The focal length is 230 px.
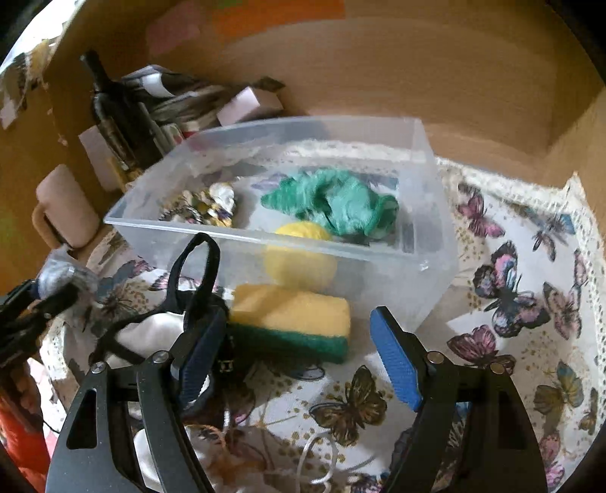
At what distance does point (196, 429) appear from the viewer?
10.4 cm

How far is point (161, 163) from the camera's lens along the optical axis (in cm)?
20.7

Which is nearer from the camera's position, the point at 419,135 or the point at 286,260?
the point at 286,260

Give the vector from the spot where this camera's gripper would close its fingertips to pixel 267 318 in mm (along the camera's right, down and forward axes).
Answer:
(-17, -1, -9)

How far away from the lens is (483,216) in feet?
0.536

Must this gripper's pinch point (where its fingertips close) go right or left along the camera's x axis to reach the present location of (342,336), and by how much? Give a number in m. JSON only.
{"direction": "right", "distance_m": 0.022}

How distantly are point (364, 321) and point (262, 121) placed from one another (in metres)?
0.207

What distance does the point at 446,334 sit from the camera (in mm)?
123

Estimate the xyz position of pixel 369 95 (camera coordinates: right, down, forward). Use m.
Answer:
(0.101, -0.216, 0.261)

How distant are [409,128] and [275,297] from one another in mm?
181

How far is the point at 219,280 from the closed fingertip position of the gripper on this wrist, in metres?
0.073

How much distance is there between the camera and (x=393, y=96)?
248 millimetres

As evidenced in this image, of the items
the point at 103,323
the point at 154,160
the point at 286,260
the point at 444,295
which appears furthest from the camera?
the point at 154,160

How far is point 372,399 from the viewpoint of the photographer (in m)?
0.108

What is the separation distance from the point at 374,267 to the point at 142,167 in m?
0.346

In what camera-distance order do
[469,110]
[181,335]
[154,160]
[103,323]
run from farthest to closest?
[154,160], [469,110], [103,323], [181,335]

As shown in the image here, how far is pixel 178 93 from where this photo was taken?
25.6 centimetres

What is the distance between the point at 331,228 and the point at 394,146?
0.111 metres

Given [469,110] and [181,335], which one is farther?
[469,110]

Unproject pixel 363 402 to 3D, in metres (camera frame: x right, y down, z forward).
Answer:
(0.037, 0.085, 0.108)

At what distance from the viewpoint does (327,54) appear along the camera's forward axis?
0.233 m

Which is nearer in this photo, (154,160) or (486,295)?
(486,295)

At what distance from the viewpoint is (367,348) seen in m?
0.130

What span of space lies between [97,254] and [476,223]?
17.48 inches

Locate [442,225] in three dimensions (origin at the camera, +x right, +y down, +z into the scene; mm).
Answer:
(64, -12, 88)

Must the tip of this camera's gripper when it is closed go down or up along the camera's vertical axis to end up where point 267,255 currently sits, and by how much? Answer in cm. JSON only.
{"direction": "up", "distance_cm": 3.4}
